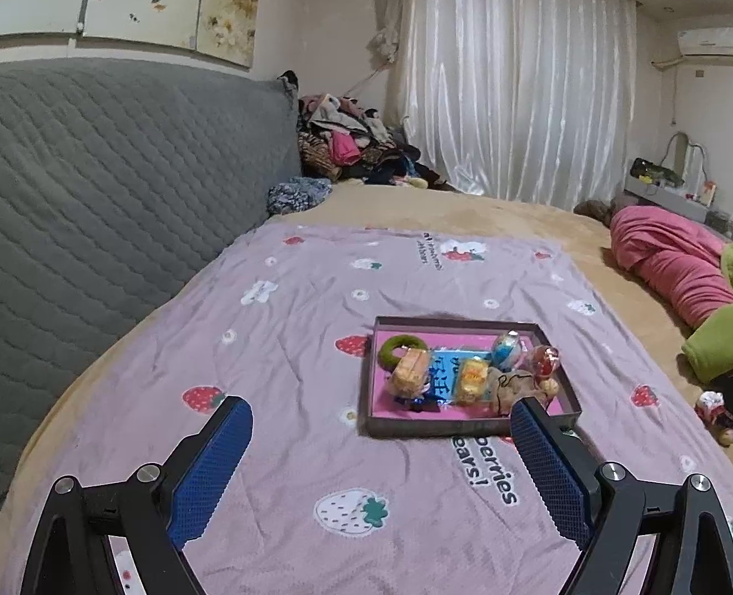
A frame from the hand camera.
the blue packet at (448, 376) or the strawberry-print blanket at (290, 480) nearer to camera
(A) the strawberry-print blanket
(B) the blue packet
(A)
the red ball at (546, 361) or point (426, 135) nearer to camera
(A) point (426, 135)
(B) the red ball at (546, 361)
(B)
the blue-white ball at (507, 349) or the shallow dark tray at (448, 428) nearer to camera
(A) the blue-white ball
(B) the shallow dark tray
(B)
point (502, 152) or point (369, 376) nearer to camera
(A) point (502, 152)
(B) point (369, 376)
(B)
